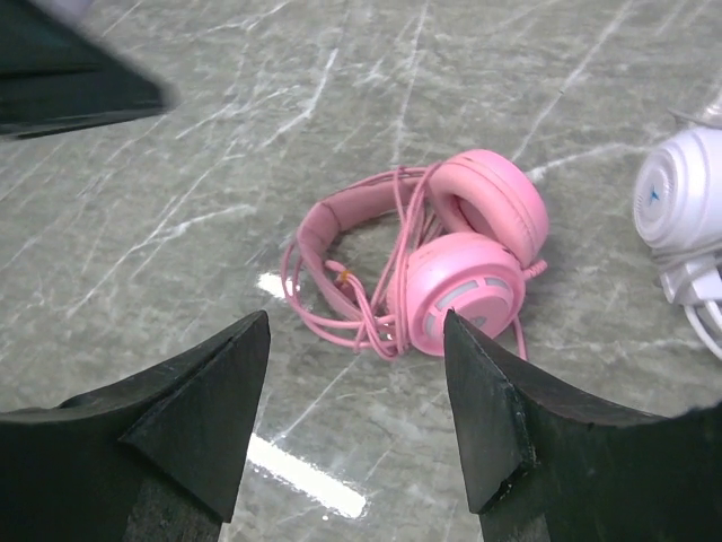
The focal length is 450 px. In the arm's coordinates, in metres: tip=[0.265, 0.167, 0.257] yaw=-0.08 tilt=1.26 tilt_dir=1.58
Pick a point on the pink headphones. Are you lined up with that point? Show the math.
Pink headphones: pixel (472, 270)
Going straight down, the gripper lands at: (444, 394)
Gap right in the image ≈ 0.034 m
Gap up in the image ≈ 0.073 m
Image right, in the arm's axes = (cos(yaw), sin(yaw)) = (cos(-0.08), sin(-0.08)) = (0.997, -0.080)
Image up, in the arm's axes = (-sin(yaw), cos(yaw)) = (0.080, 0.997)
Move = gap right · image right + gap up · image up = 0.034 · (0.997, -0.080) + 0.073 · (0.080, 0.997) = (0.040, 0.070) m
New position = tip + move = (0.265, 0.167) + (0.040, 0.070) = (0.305, 0.237) m
Distance to move = √(0.040² + 0.070²) = 0.081 m
Lined up (within 0.02 m)? 0.081 ≥ 0.02, so no
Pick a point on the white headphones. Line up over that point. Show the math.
White headphones: pixel (678, 191)
Going straight down, the gripper lands at: (444, 394)
Gap right in the image ≈ 0.176 m
Gap up in the image ≈ 0.122 m
Image right, in the arm's axes = (cos(yaw), sin(yaw)) = (cos(-0.08), sin(-0.08)) = (0.997, -0.080)
Image up, in the arm's axes = (-sin(yaw), cos(yaw)) = (0.080, 0.997)
Move = gap right · image right + gap up · image up = 0.176 · (0.997, -0.080) + 0.122 · (0.080, 0.997) = (0.185, 0.108) m
New position = tip + move = (0.265, 0.167) + (0.185, 0.108) = (0.450, 0.275) m
Distance to move = √(0.185² + 0.108²) = 0.214 m
Lined up already (within 0.02 m)? 0.214 ≥ 0.02, so no
